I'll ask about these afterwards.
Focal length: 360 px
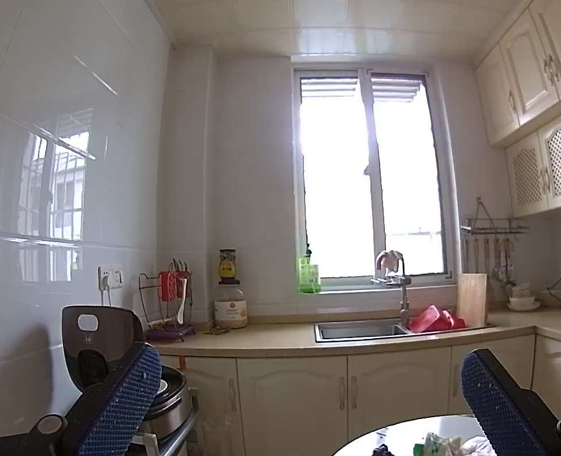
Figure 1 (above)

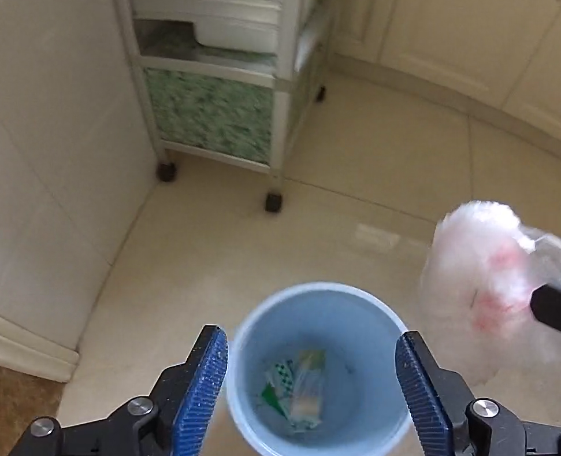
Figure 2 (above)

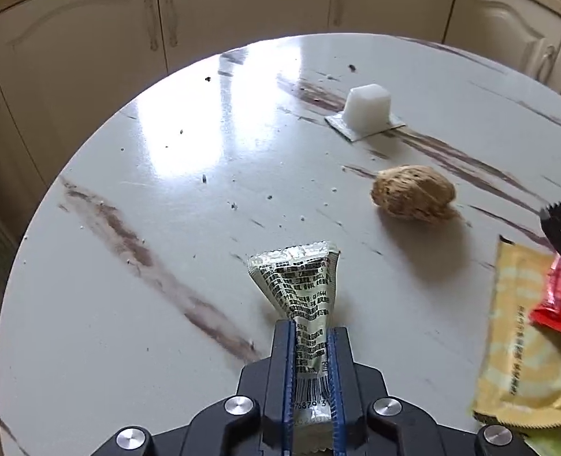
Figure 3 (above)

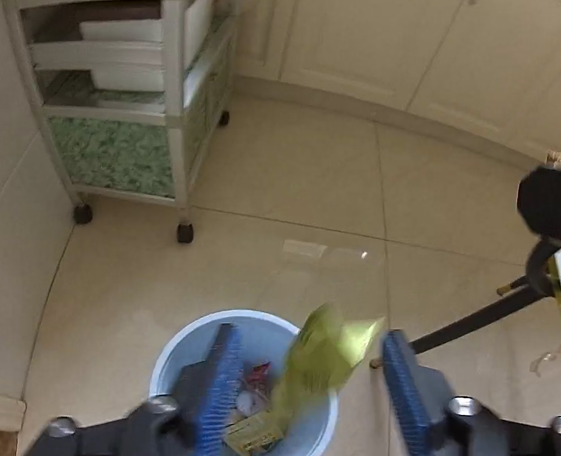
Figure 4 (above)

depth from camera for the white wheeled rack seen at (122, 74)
0.56 m
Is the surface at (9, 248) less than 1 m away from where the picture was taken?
yes
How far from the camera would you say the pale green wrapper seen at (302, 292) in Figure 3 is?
0.13 m
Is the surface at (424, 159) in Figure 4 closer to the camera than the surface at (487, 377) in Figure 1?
no
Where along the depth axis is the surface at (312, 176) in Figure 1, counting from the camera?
2.06 m
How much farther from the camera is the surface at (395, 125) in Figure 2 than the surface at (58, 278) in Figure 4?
0.26 m
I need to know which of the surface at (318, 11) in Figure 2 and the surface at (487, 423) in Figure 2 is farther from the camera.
the surface at (318, 11) in Figure 2
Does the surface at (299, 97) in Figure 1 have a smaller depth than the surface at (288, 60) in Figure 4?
no
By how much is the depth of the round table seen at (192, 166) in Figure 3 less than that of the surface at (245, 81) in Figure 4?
0.94 m
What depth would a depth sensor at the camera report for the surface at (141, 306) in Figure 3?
0.13 m
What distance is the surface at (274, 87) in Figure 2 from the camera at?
0.60 m
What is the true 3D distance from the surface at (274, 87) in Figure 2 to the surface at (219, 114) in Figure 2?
0.15 m
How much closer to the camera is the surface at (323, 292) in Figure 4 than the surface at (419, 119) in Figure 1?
1.25 m
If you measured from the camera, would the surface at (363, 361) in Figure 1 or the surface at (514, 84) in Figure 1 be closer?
the surface at (363, 361) in Figure 1
